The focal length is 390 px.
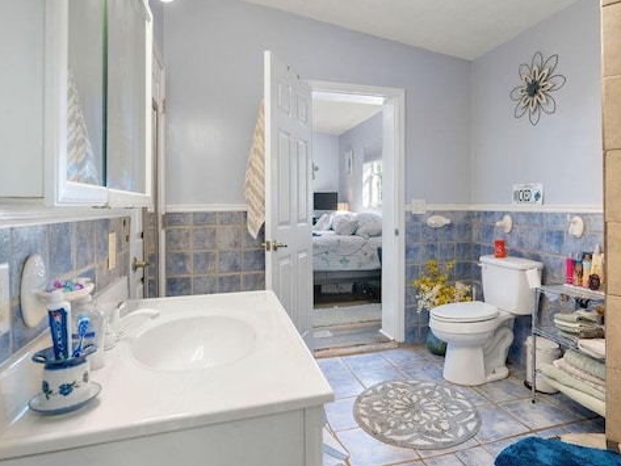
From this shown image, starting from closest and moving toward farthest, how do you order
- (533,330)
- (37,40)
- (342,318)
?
(37,40) → (533,330) → (342,318)

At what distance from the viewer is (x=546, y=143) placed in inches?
94.0

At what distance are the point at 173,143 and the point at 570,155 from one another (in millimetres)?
2533

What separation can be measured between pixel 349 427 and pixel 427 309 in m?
1.35

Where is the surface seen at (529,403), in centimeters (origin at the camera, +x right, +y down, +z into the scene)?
(129, 100, 220)

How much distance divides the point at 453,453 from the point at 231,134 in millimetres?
2309

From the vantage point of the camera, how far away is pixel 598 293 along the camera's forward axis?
1.89 metres

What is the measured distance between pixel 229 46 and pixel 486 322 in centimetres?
252

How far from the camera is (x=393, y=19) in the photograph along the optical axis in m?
2.63

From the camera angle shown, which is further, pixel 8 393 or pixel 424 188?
pixel 424 188

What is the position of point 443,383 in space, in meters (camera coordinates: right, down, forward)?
(0.86, 0.97, 2.48)

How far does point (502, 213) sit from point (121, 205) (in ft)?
8.63

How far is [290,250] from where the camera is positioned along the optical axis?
8.30ft

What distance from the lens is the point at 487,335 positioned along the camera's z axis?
2.39 m

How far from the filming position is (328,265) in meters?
4.62

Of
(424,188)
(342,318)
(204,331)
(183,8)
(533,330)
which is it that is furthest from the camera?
(342,318)

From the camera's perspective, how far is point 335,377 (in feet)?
8.71

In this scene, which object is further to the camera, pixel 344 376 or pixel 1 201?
pixel 344 376

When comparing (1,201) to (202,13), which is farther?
(202,13)

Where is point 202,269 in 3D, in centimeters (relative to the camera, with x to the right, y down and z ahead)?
(-71, 24, 273)

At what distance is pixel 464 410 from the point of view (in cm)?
217

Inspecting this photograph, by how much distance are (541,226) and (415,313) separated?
3.93 ft

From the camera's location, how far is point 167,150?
267 cm
